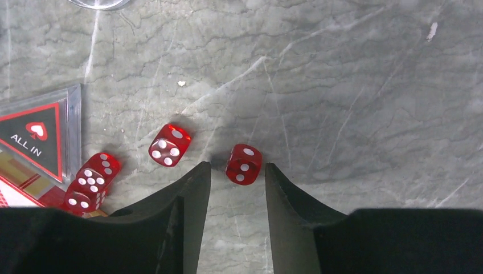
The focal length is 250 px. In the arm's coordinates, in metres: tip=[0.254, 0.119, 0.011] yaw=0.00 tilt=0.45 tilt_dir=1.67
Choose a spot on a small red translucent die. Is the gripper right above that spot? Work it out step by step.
Small red translucent die: pixel (87, 189)
Going straight down, the gripper lands at: (236, 166)
Offset right in the image ≈ -0.088 m
Offset up in the image ≈ -0.011 m
Image right, in the arm's axes = (cos(yaw), sin(yaw)) = (cos(0.00), sin(0.00)) = (1.000, 0.000)
Image up, in the arm's axes = (-sin(yaw), cos(yaw)) = (0.000, 1.000)
Move = offset right · image right + offset up · image up = -0.088 · (1.000, 0.000) + (-0.011) · (0.000, 1.000) = (-0.088, -0.011) m
Target = tip + move = (0.254, 0.119) + (-0.088, -0.011) = (0.166, 0.108) m
Distance to move = √((-0.088)² + (-0.011)²) = 0.089 m
Lined up (within 0.02 m)? 0.089 ≥ 0.02, so no
